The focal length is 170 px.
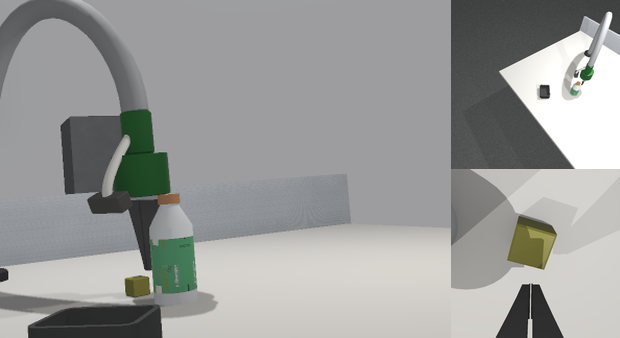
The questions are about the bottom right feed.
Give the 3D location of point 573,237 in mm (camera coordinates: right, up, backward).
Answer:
(30, 13, -132)

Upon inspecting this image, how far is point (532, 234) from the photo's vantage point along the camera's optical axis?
0.337ft

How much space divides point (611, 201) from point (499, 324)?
5.84 inches

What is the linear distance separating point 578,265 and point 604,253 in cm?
2.3

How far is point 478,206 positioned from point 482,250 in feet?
0.114

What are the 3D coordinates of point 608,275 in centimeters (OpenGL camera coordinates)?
(6.5, -2.0, -14.8)

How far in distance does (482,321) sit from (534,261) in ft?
0.316

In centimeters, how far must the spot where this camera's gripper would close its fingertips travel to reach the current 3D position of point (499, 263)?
4.1

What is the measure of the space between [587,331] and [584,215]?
122 mm

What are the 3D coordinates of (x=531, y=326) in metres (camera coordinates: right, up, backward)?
(-0.005, -0.074, -0.168)

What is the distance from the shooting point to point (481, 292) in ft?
0.490

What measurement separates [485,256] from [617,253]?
109 mm

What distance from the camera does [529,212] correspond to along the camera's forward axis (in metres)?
0.123

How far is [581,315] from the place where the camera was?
6.50 inches

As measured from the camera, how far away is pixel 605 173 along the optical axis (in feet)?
0.378

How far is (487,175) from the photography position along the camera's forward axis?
11.2 centimetres

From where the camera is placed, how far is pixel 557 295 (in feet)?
0.506

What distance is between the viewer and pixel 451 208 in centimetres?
11.5

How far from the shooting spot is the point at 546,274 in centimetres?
14.5
